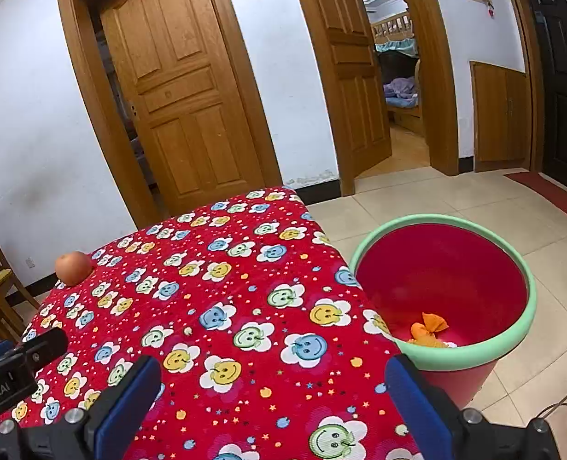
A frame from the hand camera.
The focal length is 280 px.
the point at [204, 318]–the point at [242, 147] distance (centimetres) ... 163.1
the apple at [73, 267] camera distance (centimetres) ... 42.0
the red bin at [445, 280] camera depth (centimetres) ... 40.5
